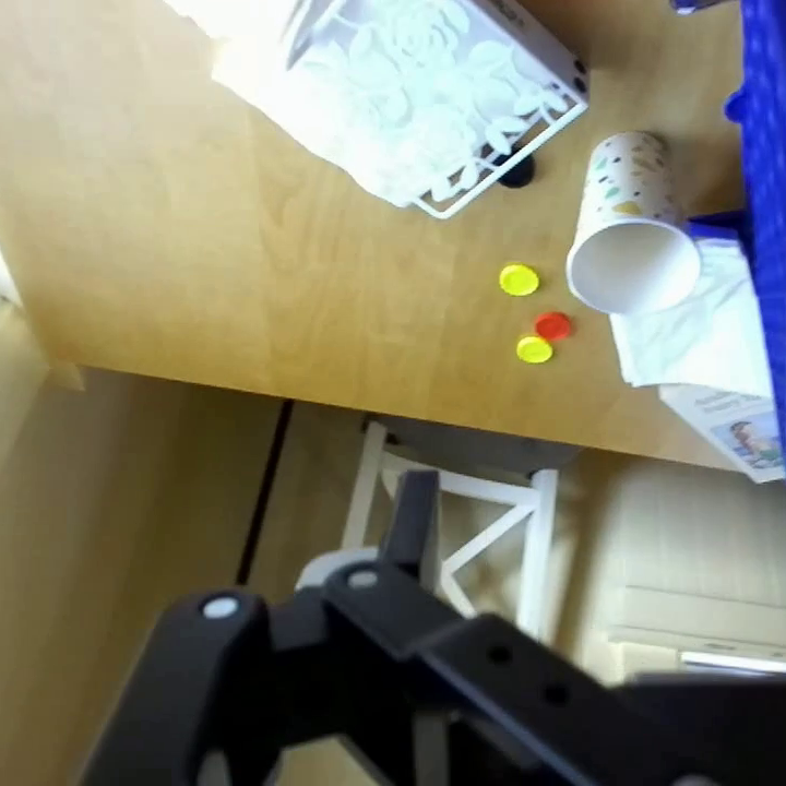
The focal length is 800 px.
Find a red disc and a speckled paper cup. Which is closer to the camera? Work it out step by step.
Red disc: pixel (552, 326), depth: about 74.4 cm
Speckled paper cup: pixel (629, 180), depth: about 53.1 cm
Depths: 53.1 < 74.4
Answer: speckled paper cup
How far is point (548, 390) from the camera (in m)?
0.828
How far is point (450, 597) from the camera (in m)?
1.415
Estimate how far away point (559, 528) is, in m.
1.639
